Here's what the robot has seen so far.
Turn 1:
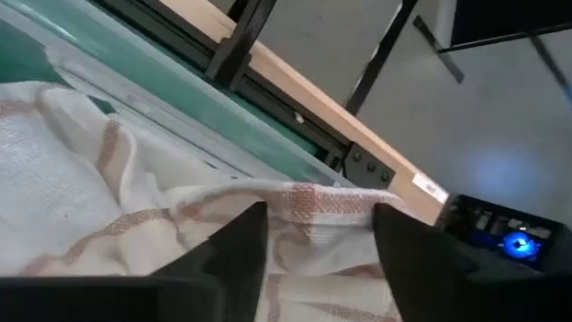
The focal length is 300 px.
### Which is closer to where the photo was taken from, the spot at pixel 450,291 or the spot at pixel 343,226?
The spot at pixel 450,291

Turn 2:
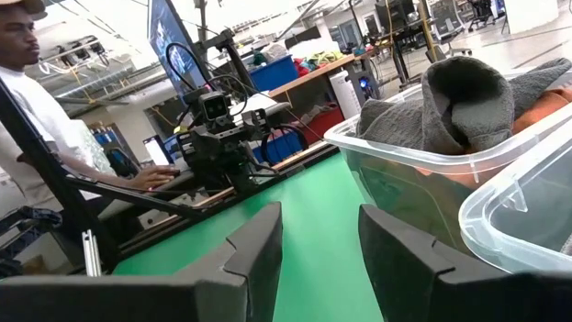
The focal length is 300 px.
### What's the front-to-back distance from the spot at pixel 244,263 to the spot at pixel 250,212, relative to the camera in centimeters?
~62.7 cm

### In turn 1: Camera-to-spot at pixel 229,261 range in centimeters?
~6.6 cm

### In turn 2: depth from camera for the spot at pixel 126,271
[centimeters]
~65.9 cm

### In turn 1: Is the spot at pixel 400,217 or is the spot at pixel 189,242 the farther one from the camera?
The spot at pixel 189,242

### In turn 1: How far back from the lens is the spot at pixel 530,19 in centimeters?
~103.3 cm

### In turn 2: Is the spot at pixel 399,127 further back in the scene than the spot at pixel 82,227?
No

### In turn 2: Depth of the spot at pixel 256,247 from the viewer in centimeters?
~7.0 cm

